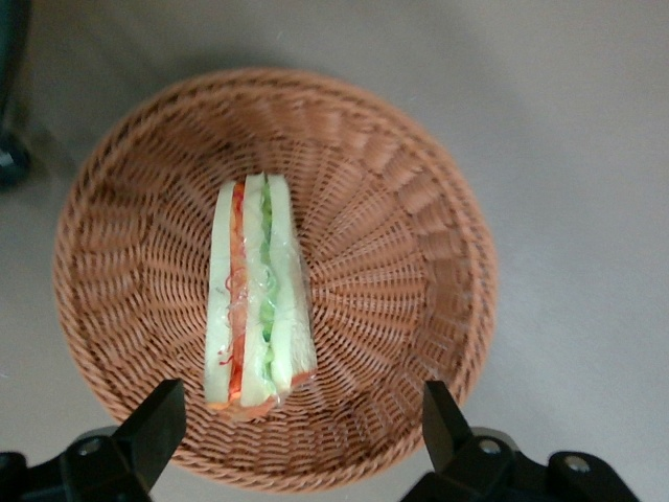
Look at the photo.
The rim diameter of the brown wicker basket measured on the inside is 274 mm.
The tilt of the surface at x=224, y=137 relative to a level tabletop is 49°.
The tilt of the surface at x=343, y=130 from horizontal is 54°.
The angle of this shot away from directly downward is 13°.
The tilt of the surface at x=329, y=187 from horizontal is 4°.
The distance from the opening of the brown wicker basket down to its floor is 44 mm.
